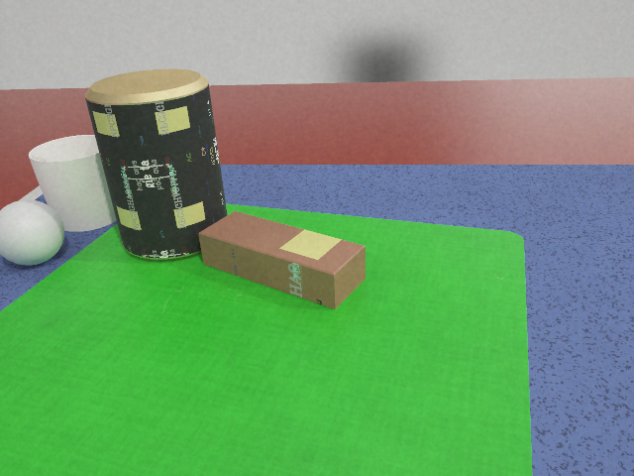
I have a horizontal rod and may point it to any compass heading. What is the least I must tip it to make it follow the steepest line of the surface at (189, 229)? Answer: approx. 90°
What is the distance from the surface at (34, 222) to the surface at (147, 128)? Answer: approx. 10.1 centimeters
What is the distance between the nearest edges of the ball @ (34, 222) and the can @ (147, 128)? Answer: approx. 3.4 centimeters
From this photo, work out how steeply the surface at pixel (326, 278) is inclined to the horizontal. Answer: approx. 89°
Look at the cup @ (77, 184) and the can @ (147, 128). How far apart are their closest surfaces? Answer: approx. 2.2 centimeters
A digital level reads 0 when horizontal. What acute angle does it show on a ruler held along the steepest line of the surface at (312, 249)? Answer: approx. 0°
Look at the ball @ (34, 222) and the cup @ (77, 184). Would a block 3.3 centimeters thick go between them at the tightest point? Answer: nope
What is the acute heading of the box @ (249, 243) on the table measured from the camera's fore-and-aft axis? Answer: approx. 56°
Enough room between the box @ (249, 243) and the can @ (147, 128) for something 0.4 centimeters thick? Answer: yep
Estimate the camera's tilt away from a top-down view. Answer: approx. 61°
